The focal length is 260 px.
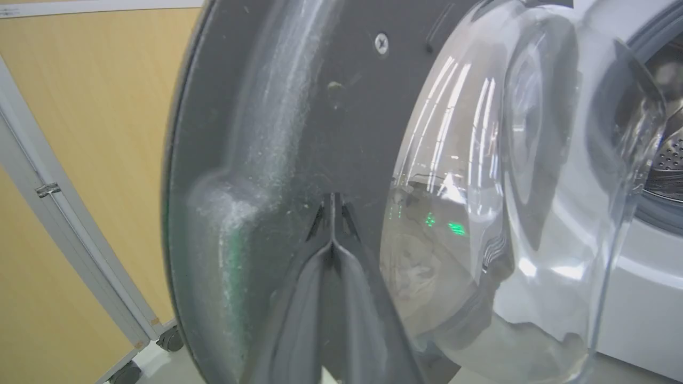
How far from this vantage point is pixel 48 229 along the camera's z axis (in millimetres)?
475

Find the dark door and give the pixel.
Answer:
(320, 106)

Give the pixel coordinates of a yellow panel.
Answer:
(80, 159)

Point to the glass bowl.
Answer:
(507, 187)
